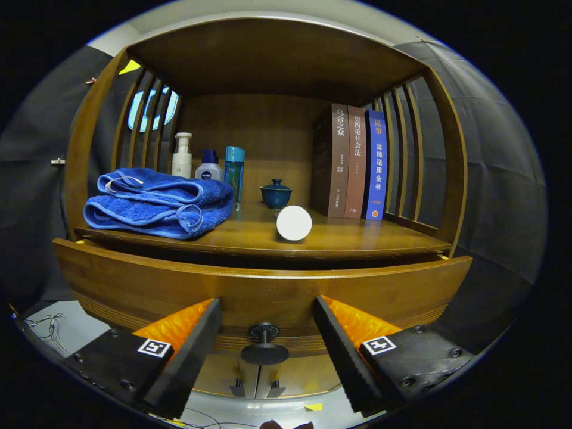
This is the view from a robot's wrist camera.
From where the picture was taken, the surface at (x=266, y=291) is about 12.6 cm away.
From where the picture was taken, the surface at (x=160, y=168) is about 39.4 cm away.
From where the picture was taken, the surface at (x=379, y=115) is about 33.1 cm away.
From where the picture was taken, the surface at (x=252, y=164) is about 48.5 cm away.
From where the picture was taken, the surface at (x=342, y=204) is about 36.6 cm away.
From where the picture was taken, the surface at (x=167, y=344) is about 5.6 cm away.
